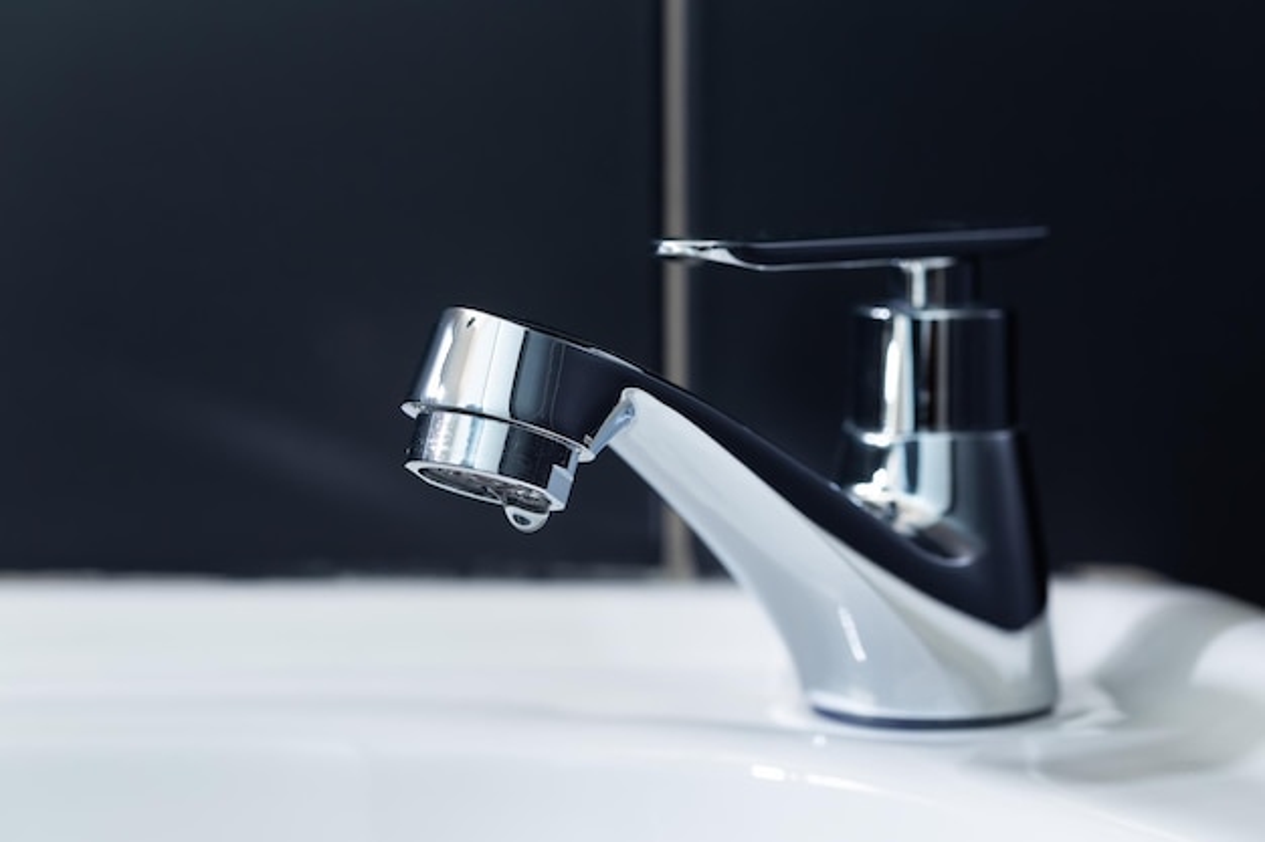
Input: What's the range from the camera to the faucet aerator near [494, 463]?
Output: 44 centimetres.
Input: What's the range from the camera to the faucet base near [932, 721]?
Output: 50 centimetres.
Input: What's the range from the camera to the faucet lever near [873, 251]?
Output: 49 centimetres.
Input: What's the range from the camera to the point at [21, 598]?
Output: 57 centimetres.
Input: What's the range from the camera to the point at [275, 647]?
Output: 56 centimetres.
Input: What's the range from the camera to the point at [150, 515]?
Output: 58 centimetres.
